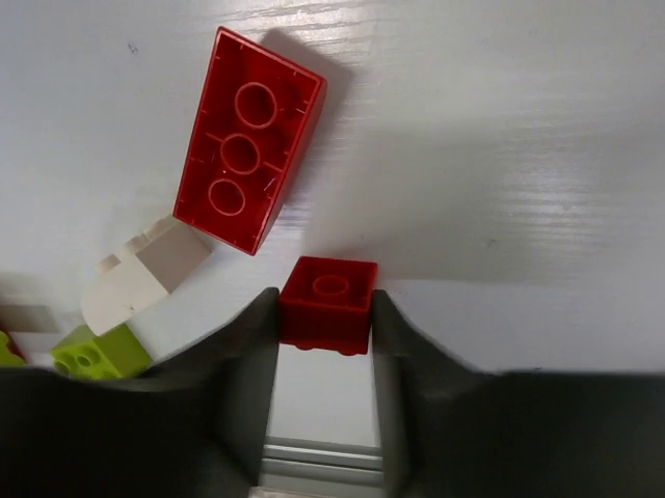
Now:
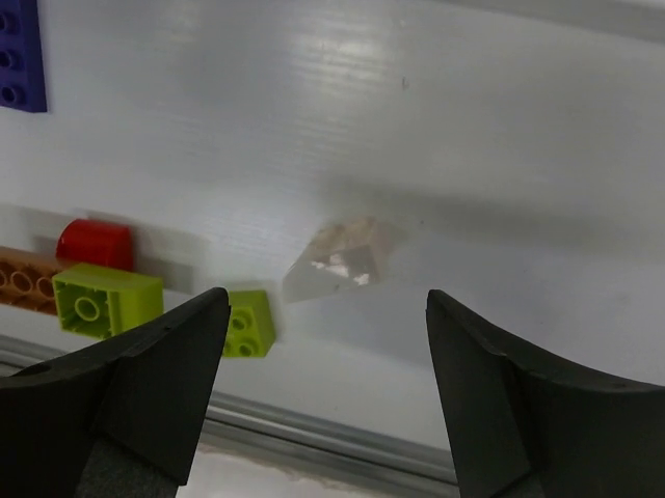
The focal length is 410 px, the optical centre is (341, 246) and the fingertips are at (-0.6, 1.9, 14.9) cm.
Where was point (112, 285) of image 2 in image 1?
out of view
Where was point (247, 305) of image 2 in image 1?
[87, 340]
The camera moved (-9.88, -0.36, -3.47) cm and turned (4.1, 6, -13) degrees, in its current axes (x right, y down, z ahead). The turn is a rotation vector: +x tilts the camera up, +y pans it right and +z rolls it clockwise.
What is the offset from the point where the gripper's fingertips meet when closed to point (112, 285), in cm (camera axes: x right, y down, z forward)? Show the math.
Same point in image 1: out of view, so can't triangulate
Depth by eye ≈ 19.5 cm
Right of the camera = (x - centre x) × depth / focal length = (112 - 341) × 19.5 / 410 = -10.9 cm
Down from the camera = (y - centre y) × depth / focal length = (285 - 246) × 19.5 / 410 = 1.9 cm
From the fingertips = (right, down, depth) - fingertips = (-10.9, 1.9, 19.5) - (-0.6, 1.9, 14.9) = (-10.3, 0.0, 4.6) cm
If I closed now, would that point be between the fingertips? no
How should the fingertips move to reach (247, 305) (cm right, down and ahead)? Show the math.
Same point in image 1: (87, 340)
Lens distortion: small
Without the rotation = (87, 340) rotated by (-4.1, -6, 13) degrees = (-1, 309)
Disparity in x = -1 - 247 = -248 px
Pixels from centre = -1 - 341 = -342 px
Depth = (focal length × move right - pixels from centre × move ahead) / disparity = (410 × (-9.88) - (-342) × (-3.47)) / (-248) = (-4050.8 - 1186.74) / (-248) = -5237.54 / (-248) = 21.1 cm
Right of the camera = (x - centre x) × depth / focal length = (247 - 341) × 21.1 / 410 = -4.8 cm
Down from the camera = (y - centre y) × depth / focal length = (305 - 246) × 21.1 / 410 = 3.0 cm
From the fingertips = (right, down, depth) - fingertips = (-4.8, 3.0, 21.1) - (-0.6, 1.9, 14.9) = (-4.2, 1.1, 6.2) cm
If I closed now, would that point be between the fingertips? no
